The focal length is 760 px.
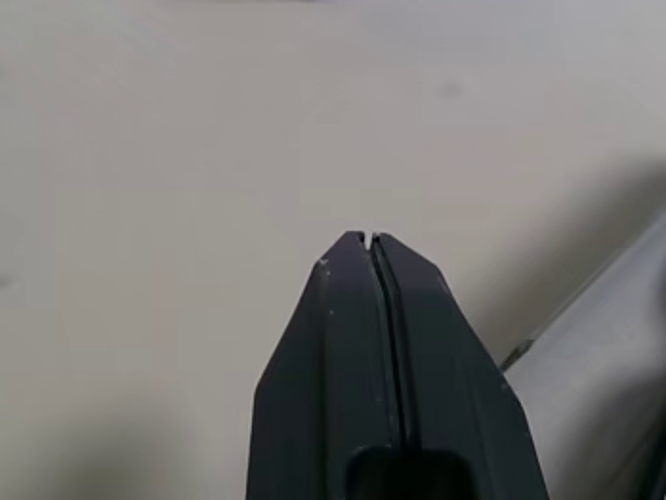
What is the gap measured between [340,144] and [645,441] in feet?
0.388

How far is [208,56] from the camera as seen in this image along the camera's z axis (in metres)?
0.257

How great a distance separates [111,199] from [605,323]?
138 millimetres

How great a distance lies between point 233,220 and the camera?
0.211 m

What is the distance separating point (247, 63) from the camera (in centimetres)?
25.6

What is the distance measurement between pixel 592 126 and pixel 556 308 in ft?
0.254

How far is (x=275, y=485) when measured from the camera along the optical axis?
84 millimetres

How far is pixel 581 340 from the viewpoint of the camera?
0.191 meters

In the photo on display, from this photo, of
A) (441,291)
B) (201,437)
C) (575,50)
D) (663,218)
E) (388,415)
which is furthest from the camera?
(575,50)

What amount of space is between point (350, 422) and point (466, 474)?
0.046 ft

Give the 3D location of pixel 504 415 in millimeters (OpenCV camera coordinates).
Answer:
(20, 19, 91)

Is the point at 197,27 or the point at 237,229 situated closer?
the point at 237,229

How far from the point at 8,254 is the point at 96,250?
0.076ft

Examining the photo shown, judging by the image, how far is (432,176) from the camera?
0.747 ft

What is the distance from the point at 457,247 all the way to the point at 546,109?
71 mm

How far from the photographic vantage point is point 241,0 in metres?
0.279

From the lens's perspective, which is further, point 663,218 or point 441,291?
point 663,218

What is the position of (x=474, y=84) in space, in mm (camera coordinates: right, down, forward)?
(48, -56, 257)

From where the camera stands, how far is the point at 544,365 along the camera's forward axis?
18.5 centimetres

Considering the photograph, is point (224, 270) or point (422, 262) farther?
point (224, 270)

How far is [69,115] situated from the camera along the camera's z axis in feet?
0.765

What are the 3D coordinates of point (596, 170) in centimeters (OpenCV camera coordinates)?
(8.1, -2.5, 23.5)

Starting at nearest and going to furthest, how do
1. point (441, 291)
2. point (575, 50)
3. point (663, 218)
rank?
point (441, 291) → point (663, 218) → point (575, 50)
